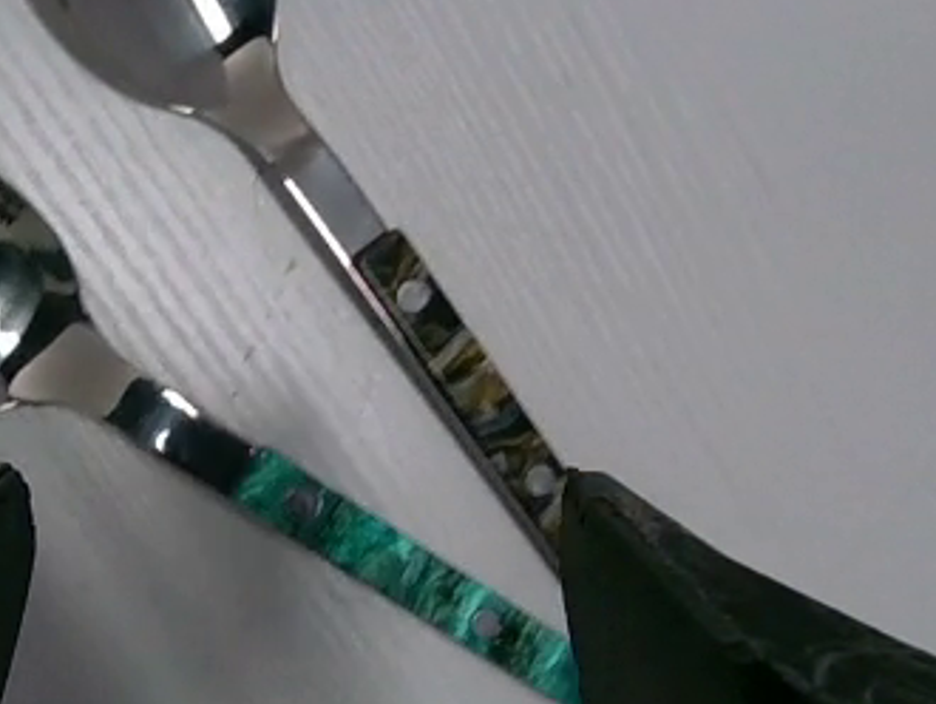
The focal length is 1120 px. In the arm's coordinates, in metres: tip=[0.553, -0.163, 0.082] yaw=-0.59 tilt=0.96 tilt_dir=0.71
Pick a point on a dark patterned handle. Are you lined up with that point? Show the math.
Dark patterned handle: at (443, 353)
Spot straight below the gripper: (192, 466)
Offset right in the image: about 0.050 m
Offset up in the image: about 0.021 m
Image right, in the arm's axes = (cos(yaw), sin(yaw)) = (cos(-0.59), sin(-0.59)) = (0.831, -0.556)
Image up, in the arm's axes = (-sin(yaw), cos(yaw)) = (0.556, 0.831)
Move = offset right * image right + offset up * image up = 0.050 * (0.831, -0.556) + 0.021 * (0.556, 0.831) = (0.053, -0.010) m
Goal = tip + move = (0.553, -0.163) + (0.053, -0.010) = (0.606, -0.173) m
Distance to move = sqrt(0.053^2 + (-0.010)^2) = 0.054 m
Lined up (within 0.02 m)? 0.054 >= 0.02, so no
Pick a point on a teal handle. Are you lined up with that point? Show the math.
Teal handle: at (381, 552)
Spot straight below the gripper: (192, 466)
Offset right in the image: about 0.038 m
Offset up in the image: about -0.017 m
Image right, in the arm's axes = (cos(yaw), sin(yaw)) = (cos(-0.59), sin(-0.59)) = (0.831, -0.556)
Image up, in the arm's axes = (-sin(yaw), cos(yaw)) = (0.556, 0.831)
Move = offset right * image right + offset up * image up = 0.038 * (0.831, -0.556) + (-0.017) * (0.556, 0.831) = (0.022, -0.035) m
Goal = tip + move = (0.553, -0.163) + (0.022, -0.035) = (0.575, -0.198) m
Distance to move = sqrt(0.022^2 + (-0.035)^2) = 0.041 m
Lined up (within 0.02 m)? 0.041 >= 0.02, so no
